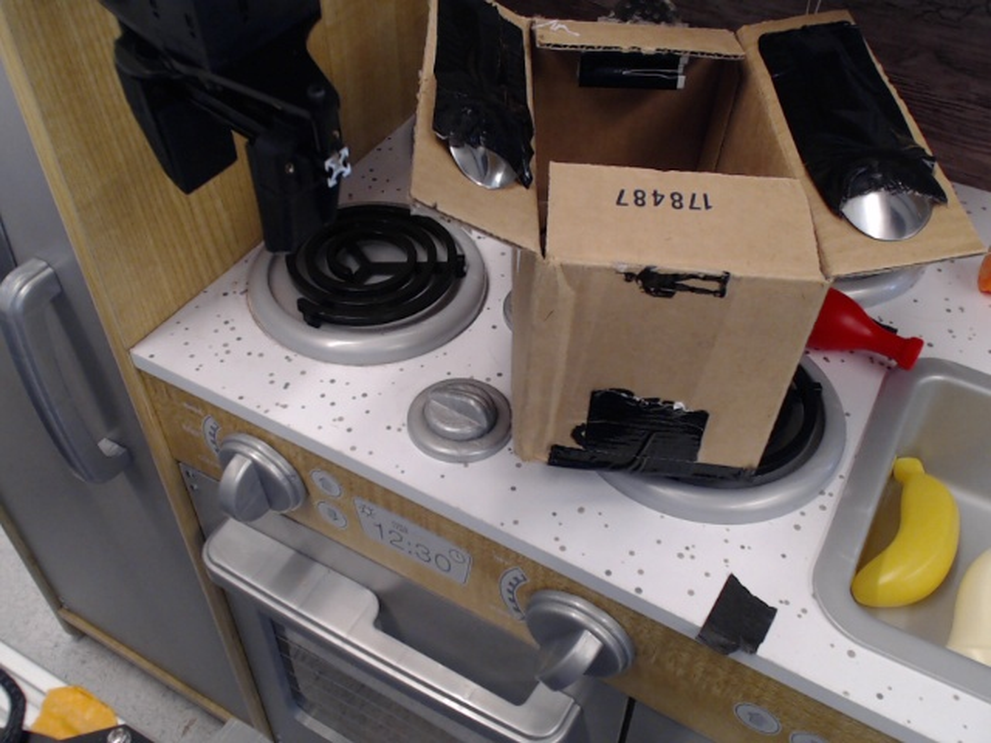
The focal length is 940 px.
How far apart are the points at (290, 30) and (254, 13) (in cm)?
1.6
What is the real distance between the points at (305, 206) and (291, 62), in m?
0.051
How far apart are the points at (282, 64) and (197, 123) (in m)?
0.066
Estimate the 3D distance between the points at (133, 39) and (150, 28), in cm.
1.9
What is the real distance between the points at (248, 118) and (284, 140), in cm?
2.1
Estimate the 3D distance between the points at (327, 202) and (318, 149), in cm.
4.1
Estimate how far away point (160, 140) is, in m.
0.325
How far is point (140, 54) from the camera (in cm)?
31.0
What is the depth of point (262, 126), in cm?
29.3
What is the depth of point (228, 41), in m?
0.277
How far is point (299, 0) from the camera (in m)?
0.291
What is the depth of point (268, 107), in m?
0.299
